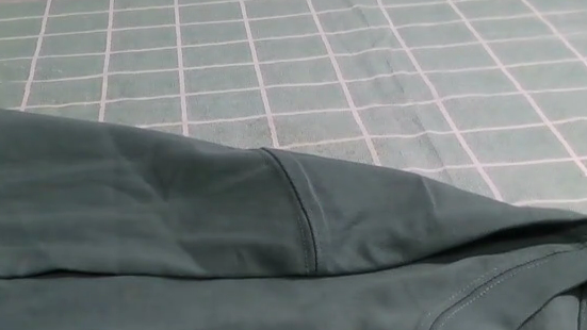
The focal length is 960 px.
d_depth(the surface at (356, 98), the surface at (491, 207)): 14.1 cm
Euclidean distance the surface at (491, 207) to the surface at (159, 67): 27.6 cm
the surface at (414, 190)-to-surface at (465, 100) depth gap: 12.3 cm
